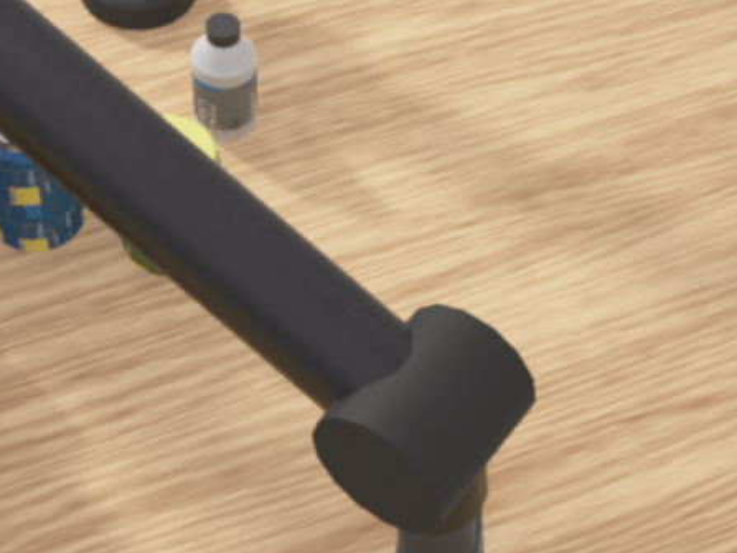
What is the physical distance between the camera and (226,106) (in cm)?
152.2

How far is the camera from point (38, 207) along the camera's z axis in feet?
4.67

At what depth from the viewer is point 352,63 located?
1.62 meters

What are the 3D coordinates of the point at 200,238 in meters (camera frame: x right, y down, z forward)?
(-0.093, -0.021, 0.959)

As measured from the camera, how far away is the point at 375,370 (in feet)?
3.12

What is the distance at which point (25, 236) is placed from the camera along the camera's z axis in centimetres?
145.4

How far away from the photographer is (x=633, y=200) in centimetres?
154.3

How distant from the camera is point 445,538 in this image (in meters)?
1.03

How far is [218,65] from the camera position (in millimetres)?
1490

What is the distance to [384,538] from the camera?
4.364 ft
